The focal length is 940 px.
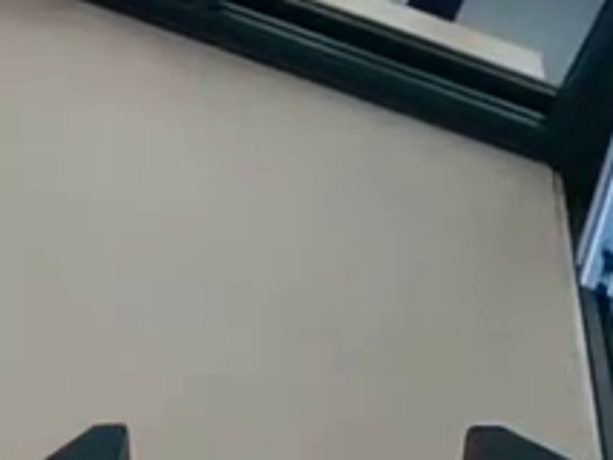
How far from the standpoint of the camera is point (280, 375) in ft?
1.158

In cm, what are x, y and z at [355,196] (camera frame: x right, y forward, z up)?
(2.3, 46.5, 1.6)

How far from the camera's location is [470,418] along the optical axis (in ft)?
1.180

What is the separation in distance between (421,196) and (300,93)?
4.05 inches

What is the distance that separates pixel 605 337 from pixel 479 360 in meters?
0.066

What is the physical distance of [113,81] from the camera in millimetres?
489

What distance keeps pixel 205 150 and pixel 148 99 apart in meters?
0.049

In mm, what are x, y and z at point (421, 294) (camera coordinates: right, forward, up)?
(49, 416, -29)

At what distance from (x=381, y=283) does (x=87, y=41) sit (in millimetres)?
223

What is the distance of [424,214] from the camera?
18.46 inches

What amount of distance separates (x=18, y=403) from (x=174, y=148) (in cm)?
18.1

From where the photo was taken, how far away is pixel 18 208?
38.7 cm

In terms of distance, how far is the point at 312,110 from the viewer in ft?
1.719

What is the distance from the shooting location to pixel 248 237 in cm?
41.6

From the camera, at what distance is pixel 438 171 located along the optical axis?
50.7 centimetres

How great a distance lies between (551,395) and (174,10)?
30.2 centimetres

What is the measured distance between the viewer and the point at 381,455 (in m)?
0.333

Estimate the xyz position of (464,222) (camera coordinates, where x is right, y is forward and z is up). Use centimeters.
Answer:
(7.6, 47.0, 0.3)
